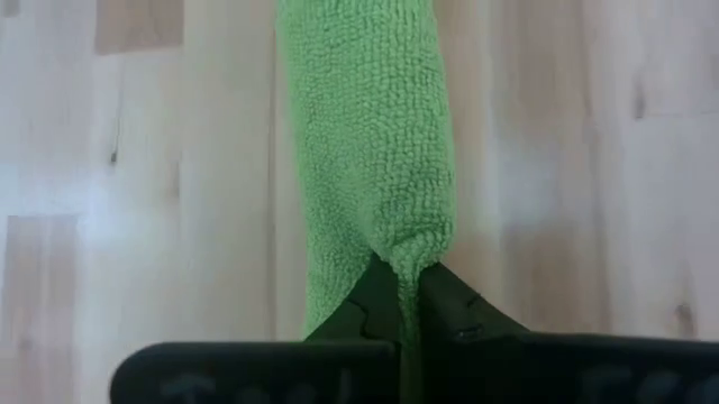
Seen from the camera, point 580,187 lies at a depth of 133 mm.
The camera is separated from point 661,287 by 126 mm.
The camera's distance to point 390,152 comes out to 103 mm.
Comparing point 609,240 with point 236,200, the nearer to the camera is point 609,240.
Point 175,327 appears at a camera distance of 156 mm.
Along the camera's viewing axis, point 676,97 is 130 mm out.
The straight-line distance between point 175,327 and point 661,287 is 188 mm.
